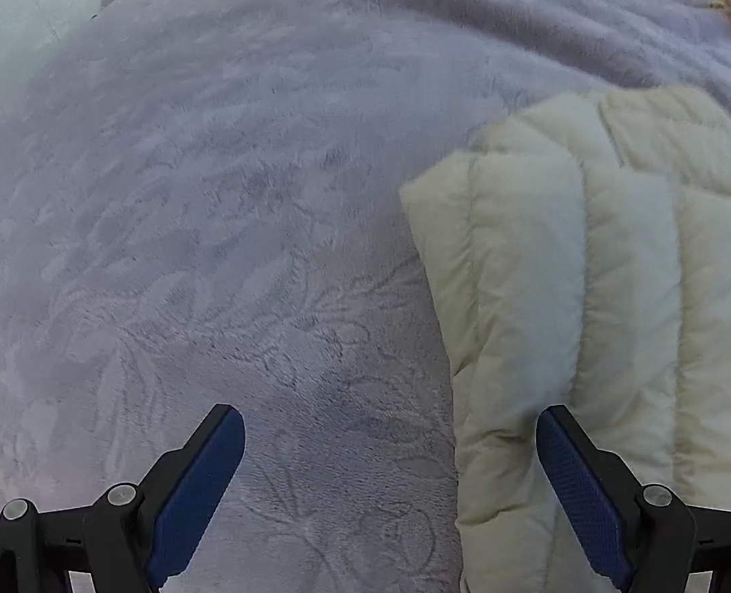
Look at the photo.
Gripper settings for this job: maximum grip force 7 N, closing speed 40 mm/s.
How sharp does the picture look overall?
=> Slightly soft and grainy
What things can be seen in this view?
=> A cream quilted padded item lies on a lavender fabric with an embossed leafy pattern, with two black and blue gripper fingers in front.
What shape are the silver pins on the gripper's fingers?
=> Round
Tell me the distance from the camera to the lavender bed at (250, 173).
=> 20.8 centimetres
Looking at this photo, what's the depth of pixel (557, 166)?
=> 12.6 centimetres
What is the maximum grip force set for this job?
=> The maximum grip force is set to 7 N.
